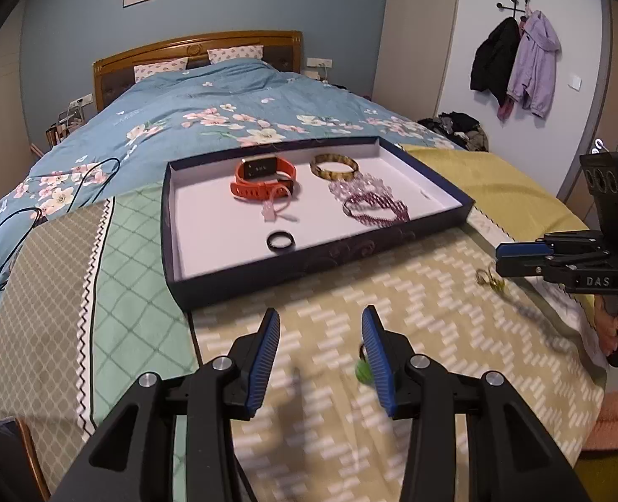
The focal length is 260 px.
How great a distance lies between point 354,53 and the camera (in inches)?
77.82

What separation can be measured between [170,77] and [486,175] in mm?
1919

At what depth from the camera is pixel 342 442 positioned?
0.347 ft

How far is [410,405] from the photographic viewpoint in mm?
61

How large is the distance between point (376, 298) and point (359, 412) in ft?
0.273

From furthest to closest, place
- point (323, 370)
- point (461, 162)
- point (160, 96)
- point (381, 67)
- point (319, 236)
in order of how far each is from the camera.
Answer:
1. point (381, 67)
2. point (160, 96)
3. point (461, 162)
4. point (319, 236)
5. point (323, 370)

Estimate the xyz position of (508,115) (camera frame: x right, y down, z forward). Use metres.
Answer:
(1.288, -0.888, 1.126)

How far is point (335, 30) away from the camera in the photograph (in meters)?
1.742

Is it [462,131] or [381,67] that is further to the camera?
[381,67]

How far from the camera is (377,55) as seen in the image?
2.035 m

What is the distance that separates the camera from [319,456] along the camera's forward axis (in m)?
0.100

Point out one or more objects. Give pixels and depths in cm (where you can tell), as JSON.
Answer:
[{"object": "green-stone ring", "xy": [362, 370]}, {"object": "dark blue tray", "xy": [318, 261], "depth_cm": 18.0}, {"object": "tortoiseshell bangle", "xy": [333, 167]}, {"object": "patterned cover", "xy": [401, 313], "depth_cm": 16.9}, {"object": "black ring", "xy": [281, 242]}, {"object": "black cable", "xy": [7, 238]}]

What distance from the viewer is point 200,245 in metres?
0.203

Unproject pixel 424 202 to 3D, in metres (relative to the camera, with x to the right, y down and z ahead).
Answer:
(0.136, -0.057, 0.280)

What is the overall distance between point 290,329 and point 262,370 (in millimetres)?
72

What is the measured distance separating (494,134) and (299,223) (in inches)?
72.01

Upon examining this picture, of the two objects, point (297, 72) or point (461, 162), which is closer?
point (461, 162)

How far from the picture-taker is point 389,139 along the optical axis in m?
0.702
